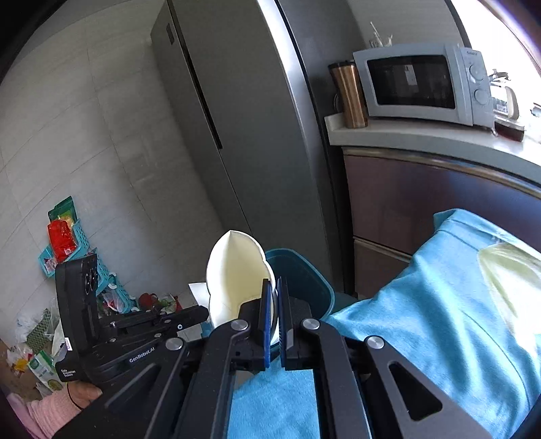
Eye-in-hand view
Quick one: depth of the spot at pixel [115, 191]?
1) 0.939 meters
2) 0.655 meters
1
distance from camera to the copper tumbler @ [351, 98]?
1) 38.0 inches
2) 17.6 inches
2
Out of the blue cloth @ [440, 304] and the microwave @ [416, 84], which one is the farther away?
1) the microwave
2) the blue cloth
1
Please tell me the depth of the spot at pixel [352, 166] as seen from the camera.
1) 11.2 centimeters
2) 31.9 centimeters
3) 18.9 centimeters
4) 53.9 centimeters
4
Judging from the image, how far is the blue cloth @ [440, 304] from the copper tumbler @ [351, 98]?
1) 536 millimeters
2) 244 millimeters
1
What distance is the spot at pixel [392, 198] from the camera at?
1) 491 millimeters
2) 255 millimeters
1
